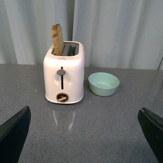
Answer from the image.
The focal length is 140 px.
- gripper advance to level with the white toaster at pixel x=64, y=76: 27.5 cm
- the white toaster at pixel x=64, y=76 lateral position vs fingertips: 2.9 cm to the left
